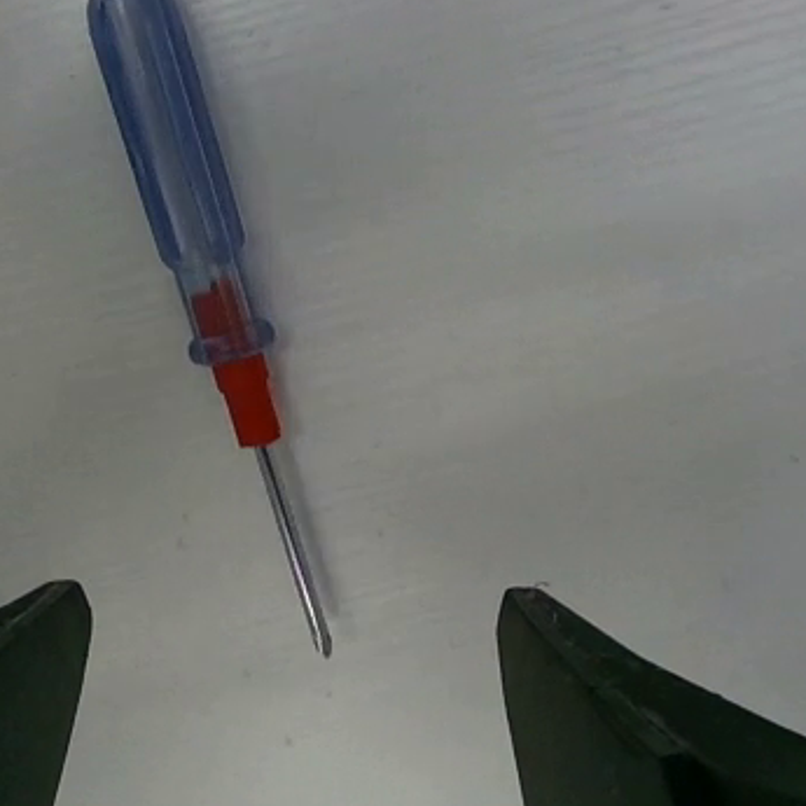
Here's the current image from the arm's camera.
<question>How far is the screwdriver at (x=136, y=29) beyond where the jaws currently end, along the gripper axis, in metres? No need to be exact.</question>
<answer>0.11 metres</answer>
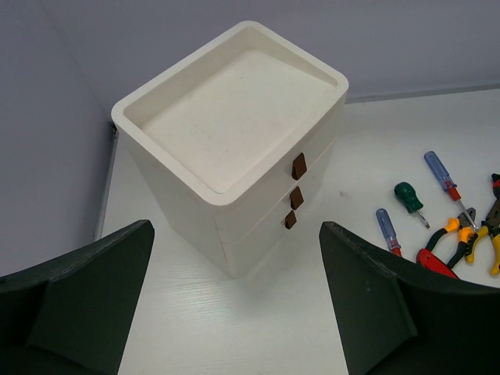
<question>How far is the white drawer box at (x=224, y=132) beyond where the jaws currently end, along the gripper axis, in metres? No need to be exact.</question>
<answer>0.22 metres</answer>
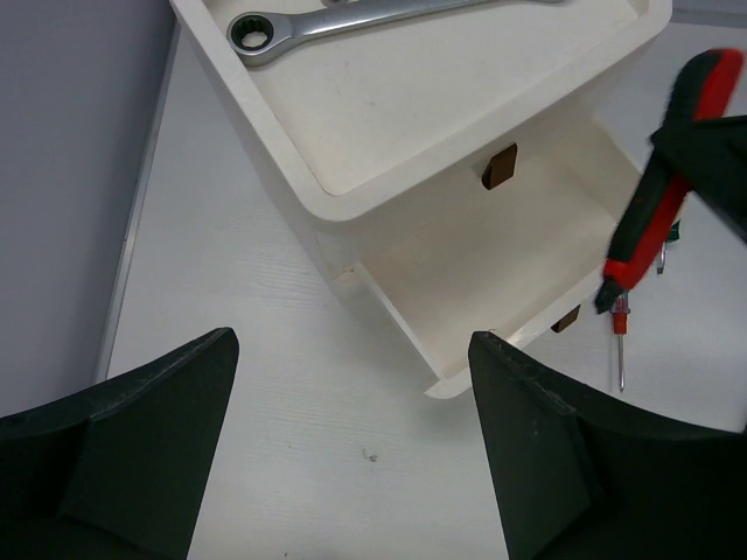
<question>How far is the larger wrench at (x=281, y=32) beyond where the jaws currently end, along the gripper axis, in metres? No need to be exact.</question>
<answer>0.22 metres</answer>
